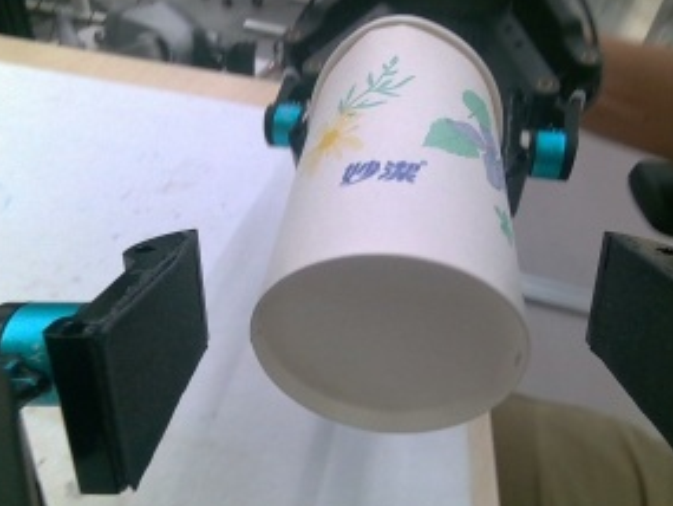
Point x=62, y=171 lies at roughly 37.8 centimeters from the camera.
The camera sees point x=272, y=192 at a depth of 38.8 centimeters.
The Euclidean distance from point x=513, y=341 to point x=97, y=225 measures 30.5 centimeters.
Measured from the camera, point x=643, y=187 is 36.6 centimeters away.
Seen from the camera, point x=223, y=69 lies further off than point x=513, y=341 by about 179.9 centimeters.
